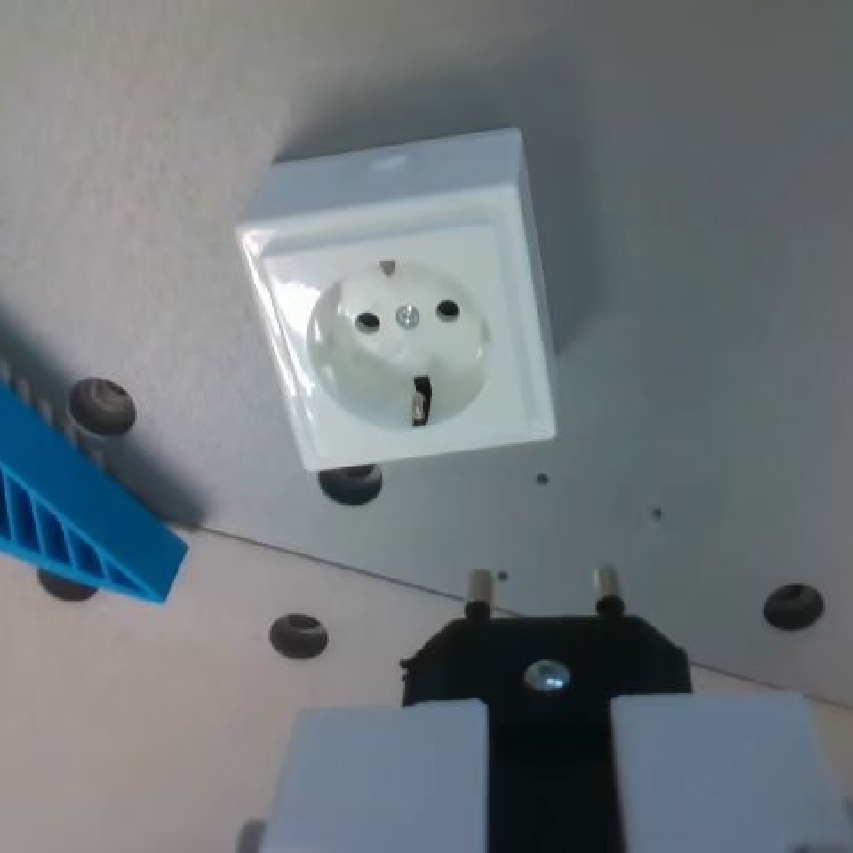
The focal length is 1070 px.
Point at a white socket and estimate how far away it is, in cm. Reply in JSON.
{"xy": [395, 265], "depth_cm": 23.5}
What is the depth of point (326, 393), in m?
0.243
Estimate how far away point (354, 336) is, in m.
0.250
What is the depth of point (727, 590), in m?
0.330
